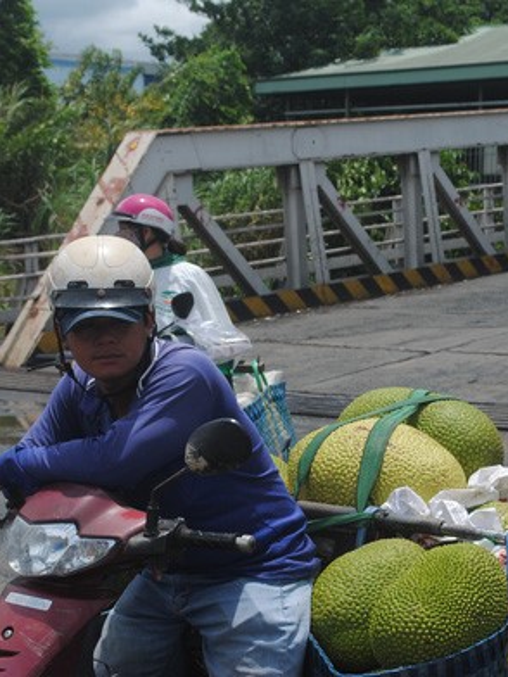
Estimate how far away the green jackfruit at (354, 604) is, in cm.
369.9
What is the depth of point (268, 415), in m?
6.559
